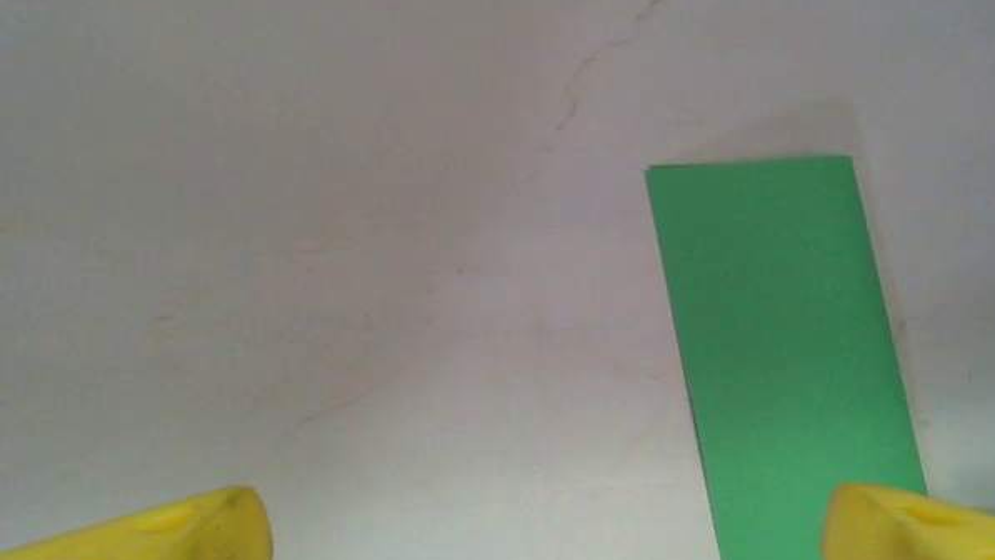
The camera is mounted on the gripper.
The green paper near (x=794, y=385) sits on which side of the fingers, left or right? Answer: Right.
Moving forward 3 inches along where it's aimed, does the hand stay short of the green paper near (x=794, y=385)? (Y/N) Answer: Y.
